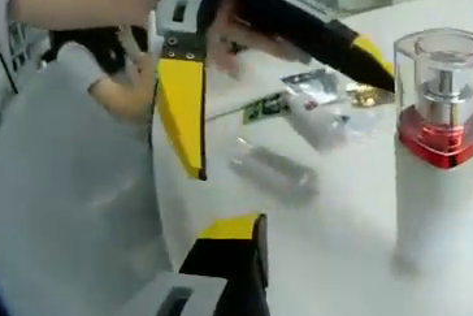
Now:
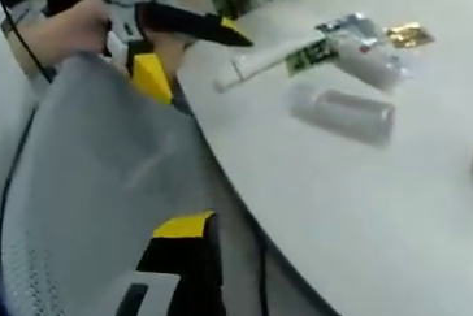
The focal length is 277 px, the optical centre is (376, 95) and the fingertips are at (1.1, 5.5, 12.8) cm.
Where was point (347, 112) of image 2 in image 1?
[271, 173]
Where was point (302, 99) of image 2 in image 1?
[237, 152]
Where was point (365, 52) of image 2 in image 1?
[310, 109]
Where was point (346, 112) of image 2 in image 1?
[269, 173]
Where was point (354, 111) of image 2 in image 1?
[277, 172]
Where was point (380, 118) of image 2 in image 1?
[298, 185]
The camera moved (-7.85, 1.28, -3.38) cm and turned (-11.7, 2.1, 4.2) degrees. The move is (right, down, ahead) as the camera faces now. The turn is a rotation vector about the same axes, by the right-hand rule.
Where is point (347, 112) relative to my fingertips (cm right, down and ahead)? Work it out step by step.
Match in image 1: (271, 173)
Lens distortion: too large to triangulate
Depth ≈ 28.6 cm
Right of the camera = (x - centre x) * depth / focal length = (347 - 376) * 28.6 / 277 = -3.0 cm
Down from the camera = (y - centre y) * depth / focal length = (112 - 95) * 28.6 / 277 = 1.8 cm
From the fingertips = (right, down, depth) - fingertips = (-3.0, 1.8, 28.6) - (1.1, 5.5, 12.8) = (-4.1, -3.7, 15.8) cm
Between the fingers? no
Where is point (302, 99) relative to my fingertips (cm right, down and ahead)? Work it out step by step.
Match in image 1: (237, 152)
Lens distortion: too large to triangulate
Depth ≈ 31.4 cm
Right of the camera ≈ -8.7 cm
Down from the camera ≈ 0.5 cm
From the fingertips = (right, down, depth) - fingertips = (-8.7, 0.5, 31.4) - (1.1, 5.5, 12.8) = (-9.8, -5.0, 18.6) cm
Between the fingers? no
